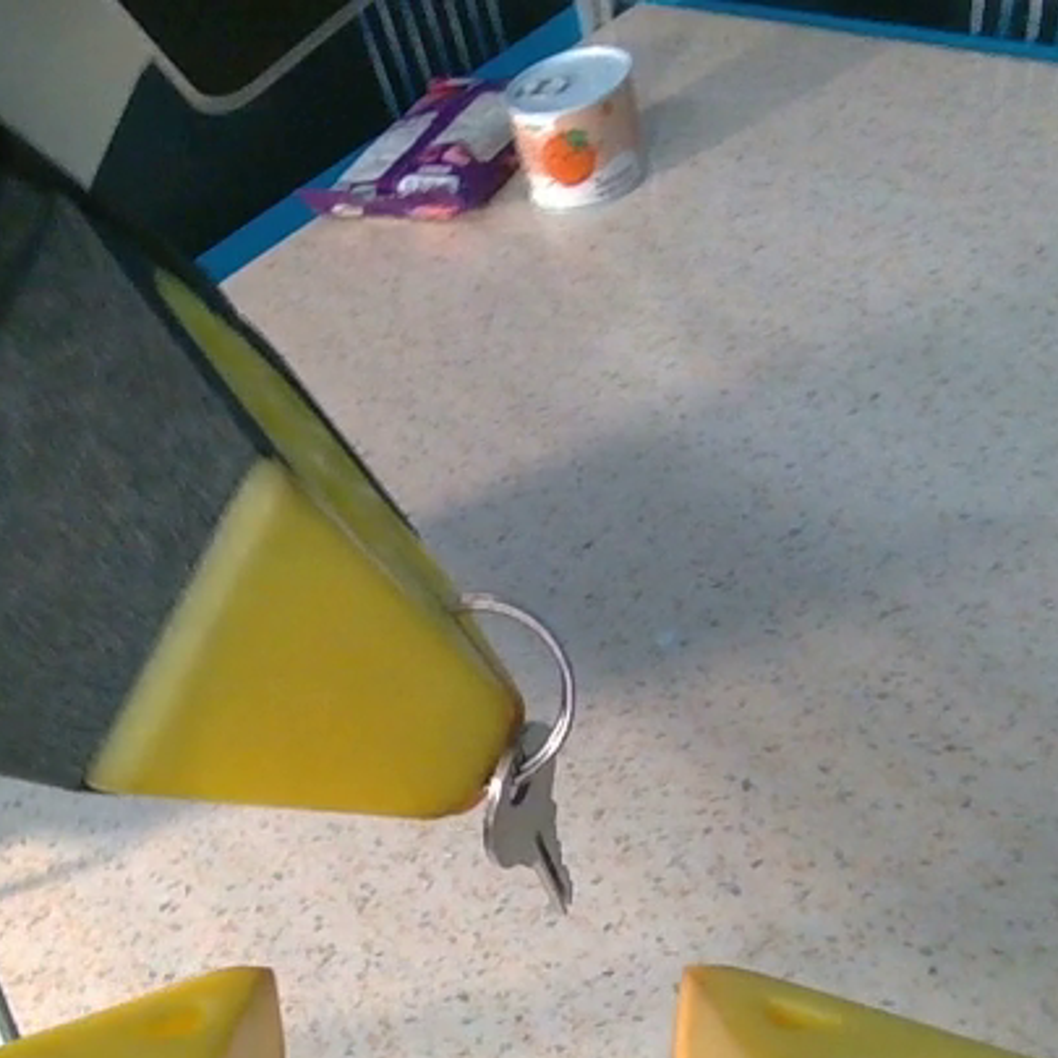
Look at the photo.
1. Determine the physical width of the small can. [centimeters] Digits only.
7.0
2. please estimate depth for the key
[centimeters] Digits only.
11.5
3. Distance between the small can seen at (570, 103) and the key seen at (518, 834) please
[centimeters] Digits only.
56.1
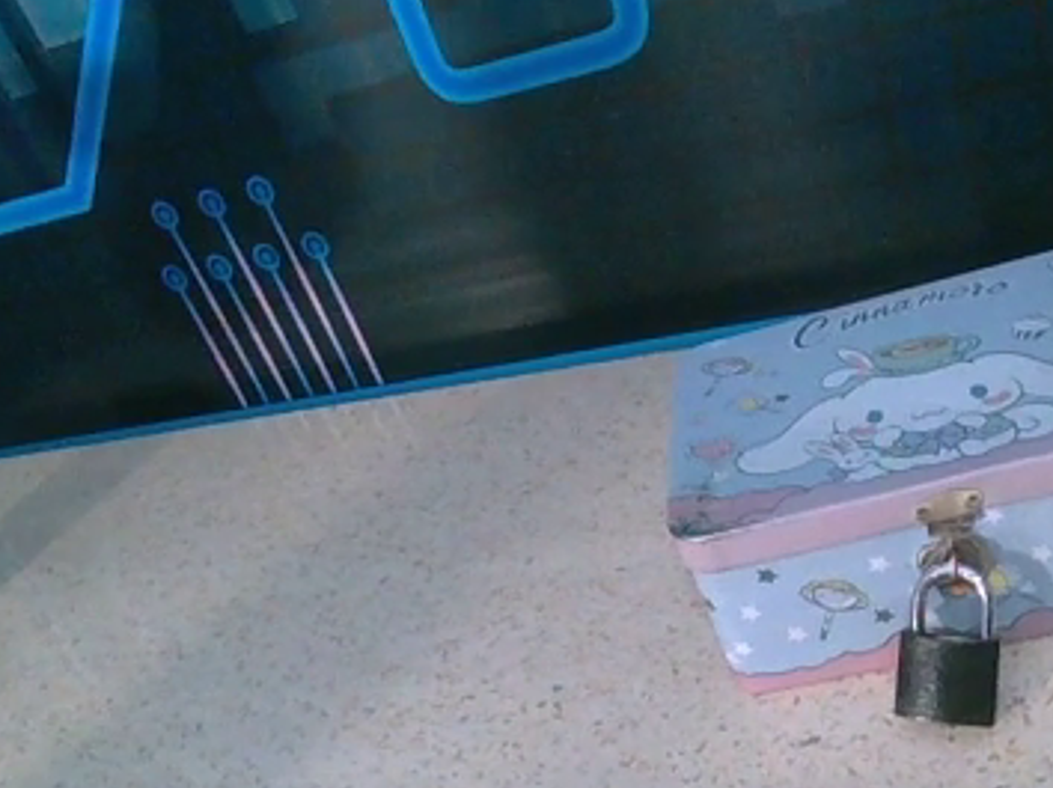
4. Determine the physical width of the padlock. [centimeters] Digits only.
2.9
5. please estimate depth for the padlock
[centimeters] Digits only.
36.5
6. Distance between the tin seen at (1039, 382) and the padlock seen at (947, 670) please
[centimeters] Digits only.
9.9
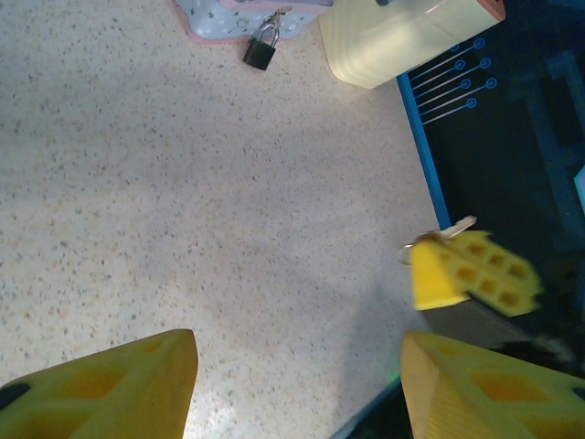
7. please estimate depth for the padlock
[centimeters] Digits only.
40.3
